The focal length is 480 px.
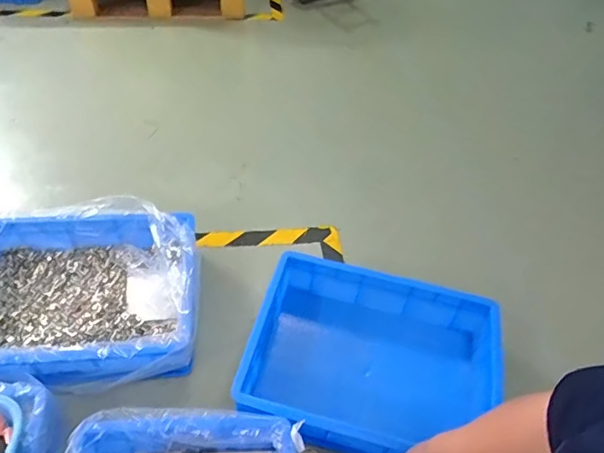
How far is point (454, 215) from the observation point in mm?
1640

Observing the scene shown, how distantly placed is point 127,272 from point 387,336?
1.671ft

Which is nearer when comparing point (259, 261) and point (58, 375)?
point (58, 375)

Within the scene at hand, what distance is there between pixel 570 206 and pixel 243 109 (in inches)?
47.59

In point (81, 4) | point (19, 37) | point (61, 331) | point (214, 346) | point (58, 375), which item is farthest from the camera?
point (81, 4)

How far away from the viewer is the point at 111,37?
1.679 metres

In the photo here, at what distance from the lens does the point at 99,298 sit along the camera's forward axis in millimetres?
892

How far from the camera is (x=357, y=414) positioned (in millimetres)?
844

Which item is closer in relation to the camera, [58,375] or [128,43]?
[58,375]

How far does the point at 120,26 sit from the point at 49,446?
1449mm

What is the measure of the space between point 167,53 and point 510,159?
1266 millimetres

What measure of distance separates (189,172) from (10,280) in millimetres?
542

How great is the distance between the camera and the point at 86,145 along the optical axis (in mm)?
1236

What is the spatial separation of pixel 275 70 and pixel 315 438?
4.632 ft

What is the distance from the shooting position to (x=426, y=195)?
167.1 cm

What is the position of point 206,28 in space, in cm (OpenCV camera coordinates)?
(-35.0, -72.0, 176.2)

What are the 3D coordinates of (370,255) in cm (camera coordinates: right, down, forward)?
(22.1, 9.7, 155.3)

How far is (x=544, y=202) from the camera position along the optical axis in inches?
61.17

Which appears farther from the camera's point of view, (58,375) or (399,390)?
(399,390)

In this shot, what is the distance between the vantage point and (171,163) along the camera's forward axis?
131.9 cm

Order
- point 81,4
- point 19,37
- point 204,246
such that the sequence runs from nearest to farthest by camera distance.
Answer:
point 204,246 → point 19,37 → point 81,4

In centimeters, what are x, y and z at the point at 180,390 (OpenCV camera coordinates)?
(-22.8, 30.8, 89.0)

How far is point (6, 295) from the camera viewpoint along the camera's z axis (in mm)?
904
